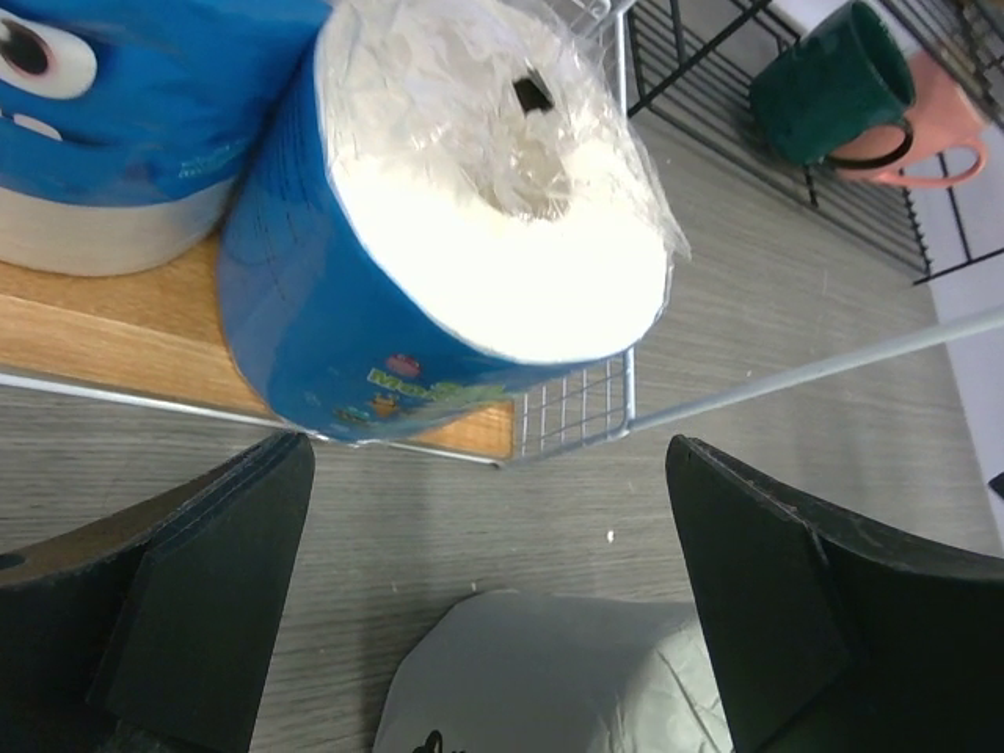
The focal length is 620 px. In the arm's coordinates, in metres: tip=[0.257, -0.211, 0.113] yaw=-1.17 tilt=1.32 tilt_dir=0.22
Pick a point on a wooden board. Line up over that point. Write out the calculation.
Wooden board: pixel (137, 333)
Spot straight below the gripper: (338, 513)
Error right in the image ~ -0.074 m
Error up in the image ~ 0.048 m
Image right, in the arm's axes = (cos(yaw), sin(yaw)) = (cos(-1.17), sin(-1.17)) = (0.390, -0.921)
Image up, in the arm's axes = (-sin(yaw), cos(yaw)) = (0.921, 0.390)
Move = error right * image right + error up * image up = -0.074 * (0.390, -0.921) + 0.048 * (0.921, 0.390) = (0.015, 0.087) m
New position = tip + move = (0.257, -0.211) + (0.015, 0.087) = (0.272, -0.124) m
Length of the move = sqrt(0.015**2 + 0.087**2) = 0.088 m
Lined up to begin with (within 0.02 m)? 0.088 >= 0.02, so no
